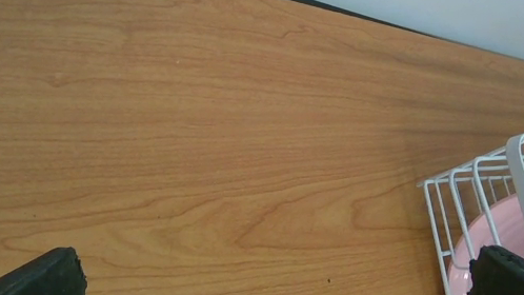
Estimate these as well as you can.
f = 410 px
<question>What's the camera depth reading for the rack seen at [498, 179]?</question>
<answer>45.9 cm</answer>
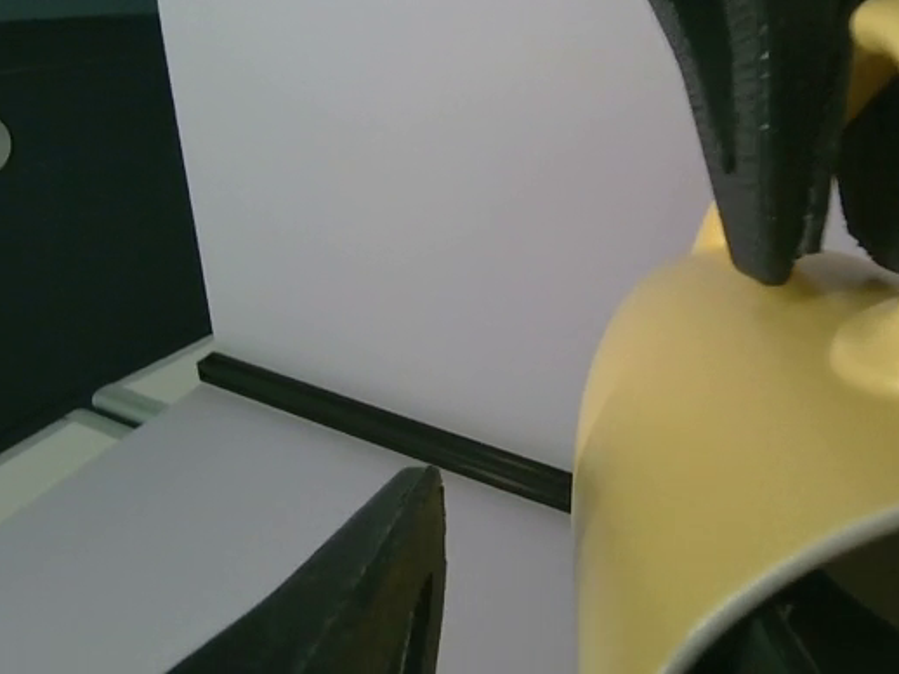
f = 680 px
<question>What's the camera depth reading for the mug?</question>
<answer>6.6 cm</answer>
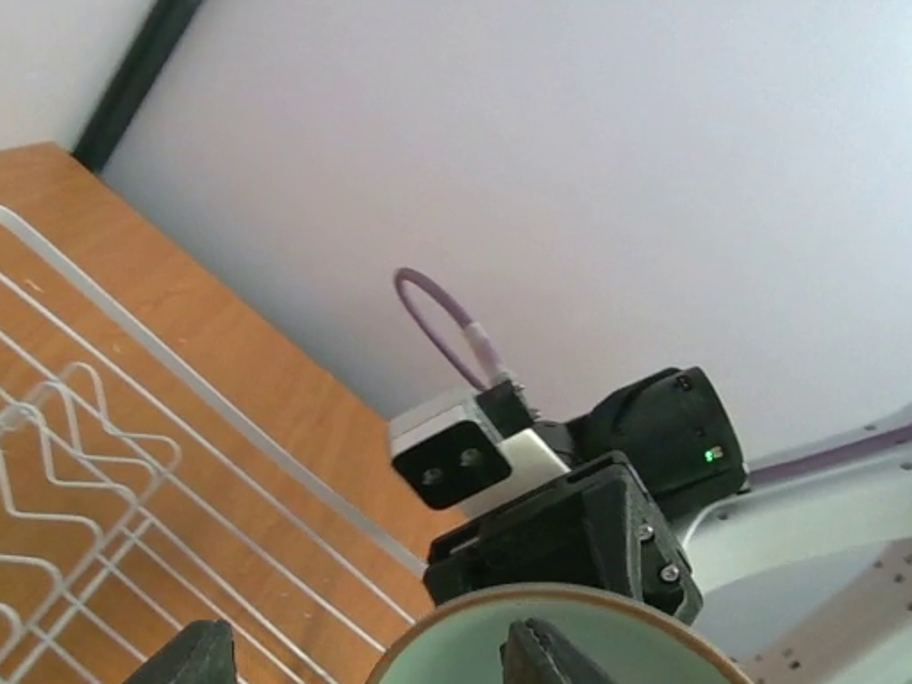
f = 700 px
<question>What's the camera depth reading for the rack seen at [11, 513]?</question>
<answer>40.2 cm</answer>
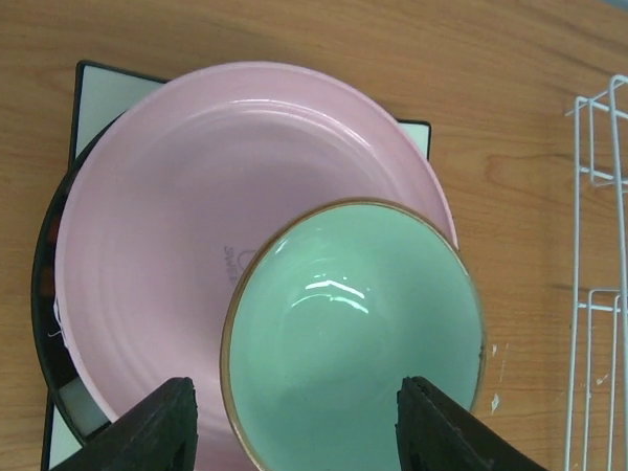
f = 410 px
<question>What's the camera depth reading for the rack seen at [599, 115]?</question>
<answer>38.1 cm</answer>
